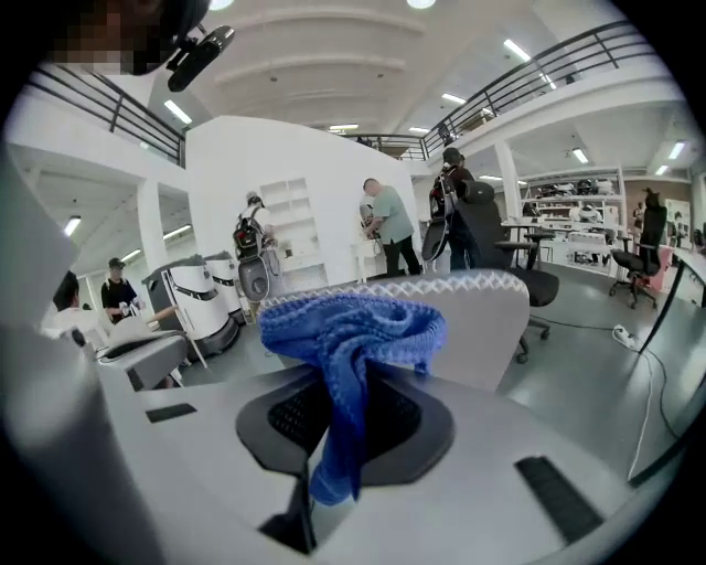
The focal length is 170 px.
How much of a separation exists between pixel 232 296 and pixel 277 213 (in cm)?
133.6

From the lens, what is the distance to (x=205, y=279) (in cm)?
140.1

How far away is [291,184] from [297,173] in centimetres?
19.4

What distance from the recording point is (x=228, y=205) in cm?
202.6

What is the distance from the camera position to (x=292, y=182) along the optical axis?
2196mm

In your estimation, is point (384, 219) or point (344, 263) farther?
point (344, 263)

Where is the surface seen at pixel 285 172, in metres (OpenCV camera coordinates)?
(-1.036, -1.618, 2.131)

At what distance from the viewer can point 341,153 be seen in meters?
2.277

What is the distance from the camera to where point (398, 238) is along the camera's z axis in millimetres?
2051

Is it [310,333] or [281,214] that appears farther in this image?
[281,214]

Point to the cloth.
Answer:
(346, 330)

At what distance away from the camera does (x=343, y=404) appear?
7.2cm

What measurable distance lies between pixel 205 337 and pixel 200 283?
548 millimetres

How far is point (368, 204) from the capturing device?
2448 millimetres

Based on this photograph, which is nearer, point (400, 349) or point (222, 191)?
point (400, 349)

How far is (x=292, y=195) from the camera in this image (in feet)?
7.348

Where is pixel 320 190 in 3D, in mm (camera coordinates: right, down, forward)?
(-517, -1378, 2330)

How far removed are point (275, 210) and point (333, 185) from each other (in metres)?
0.964
